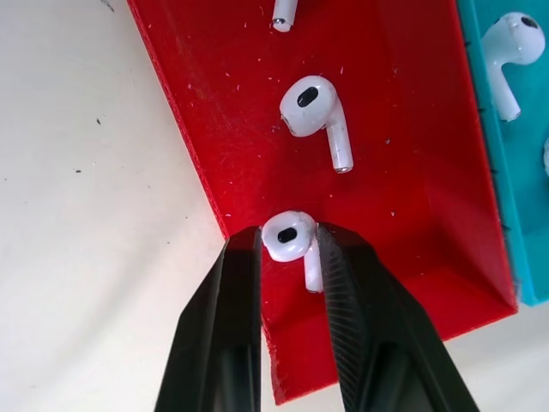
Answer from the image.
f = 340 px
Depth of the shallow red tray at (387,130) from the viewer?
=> Approximately 0.118 m
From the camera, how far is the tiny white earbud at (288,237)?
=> Approximately 0.110 m
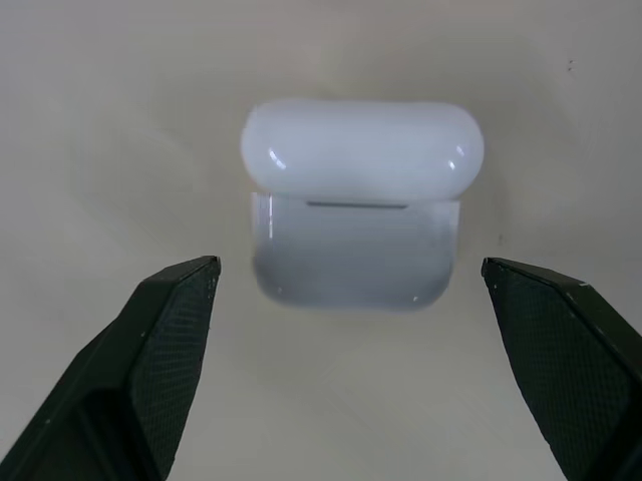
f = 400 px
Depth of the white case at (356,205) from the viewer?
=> Approximately 0.094 m
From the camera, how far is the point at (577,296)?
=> Approximately 0.070 m
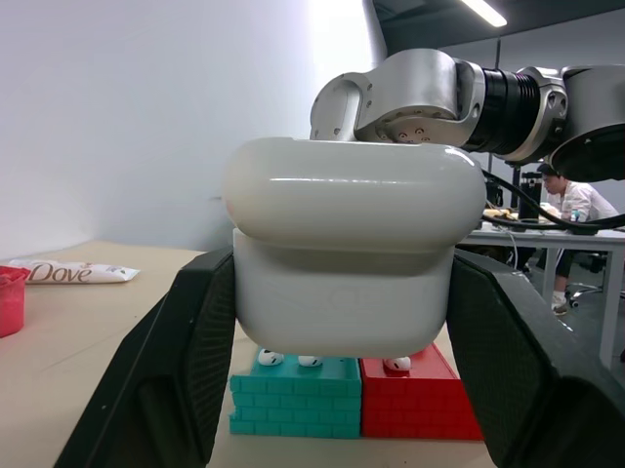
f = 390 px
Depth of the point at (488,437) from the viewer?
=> Approximately 0.073 m
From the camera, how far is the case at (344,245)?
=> Approximately 0.078 m
